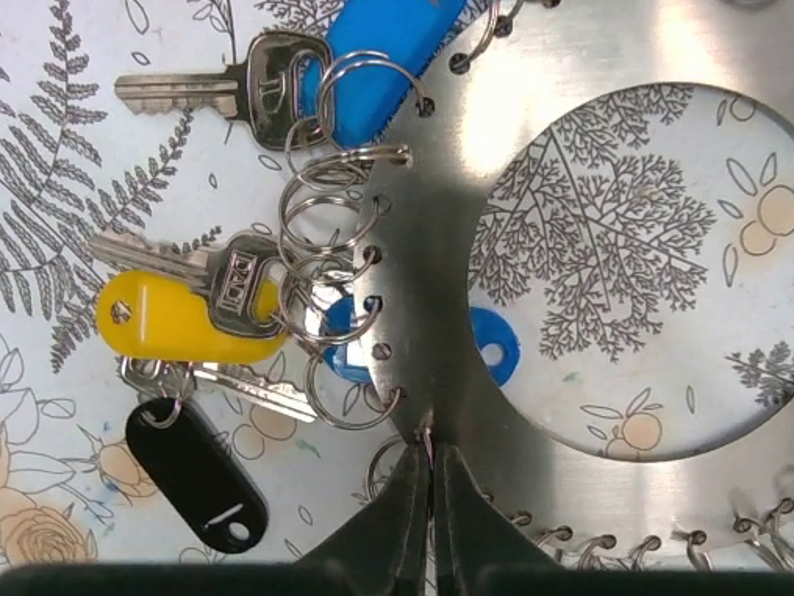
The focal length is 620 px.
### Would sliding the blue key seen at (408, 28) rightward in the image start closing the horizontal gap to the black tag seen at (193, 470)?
no

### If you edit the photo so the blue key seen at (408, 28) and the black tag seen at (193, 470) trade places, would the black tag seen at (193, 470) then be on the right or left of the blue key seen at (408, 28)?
right

